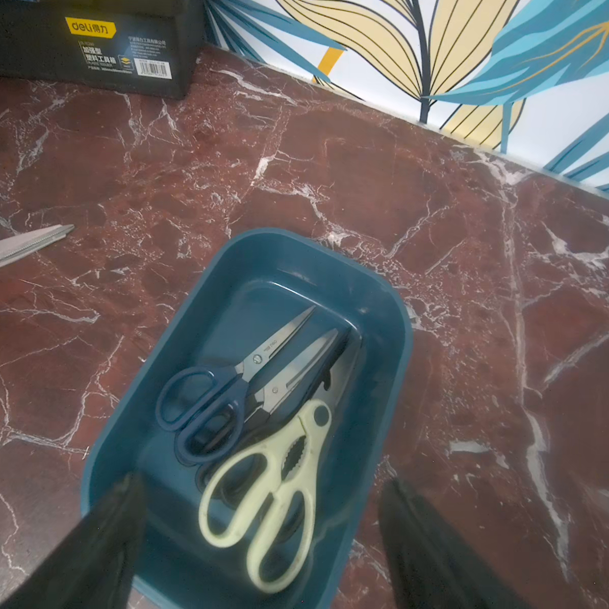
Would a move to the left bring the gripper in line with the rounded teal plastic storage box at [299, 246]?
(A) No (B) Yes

A

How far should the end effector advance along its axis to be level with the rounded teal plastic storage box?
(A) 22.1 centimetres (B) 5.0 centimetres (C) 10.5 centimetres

A

